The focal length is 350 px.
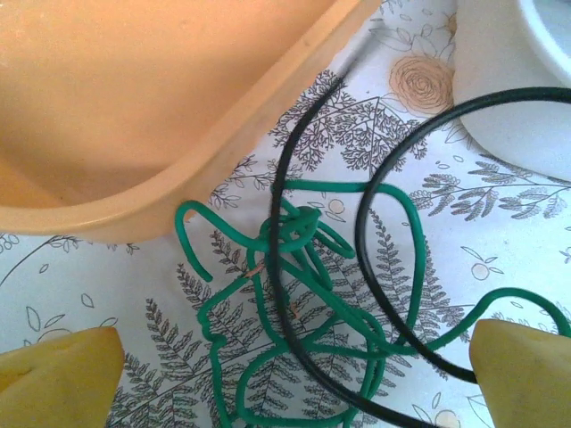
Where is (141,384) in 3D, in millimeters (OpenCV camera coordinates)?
(-55, 63, 128)

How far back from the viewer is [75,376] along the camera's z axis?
0.08 m

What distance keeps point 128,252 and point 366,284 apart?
0.332ft

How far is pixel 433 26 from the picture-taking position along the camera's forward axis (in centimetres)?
20.4

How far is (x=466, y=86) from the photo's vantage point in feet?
0.54

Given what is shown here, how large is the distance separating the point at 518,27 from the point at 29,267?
0.21 m

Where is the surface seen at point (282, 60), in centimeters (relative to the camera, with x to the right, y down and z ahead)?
(-0.2, -4.5, 10.1)

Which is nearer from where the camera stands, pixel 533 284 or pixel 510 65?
pixel 510 65

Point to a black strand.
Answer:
(276, 188)

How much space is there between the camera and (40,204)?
13.6 cm

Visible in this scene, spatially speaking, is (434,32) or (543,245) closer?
(543,245)

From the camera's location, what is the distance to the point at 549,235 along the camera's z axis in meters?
0.17

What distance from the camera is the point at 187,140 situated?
158 mm

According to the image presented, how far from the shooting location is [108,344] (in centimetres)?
8.9

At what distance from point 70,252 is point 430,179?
165mm

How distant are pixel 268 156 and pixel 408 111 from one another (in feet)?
0.26

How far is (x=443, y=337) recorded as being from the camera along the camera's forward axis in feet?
0.48

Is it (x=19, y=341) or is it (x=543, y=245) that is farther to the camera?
(x=543, y=245)
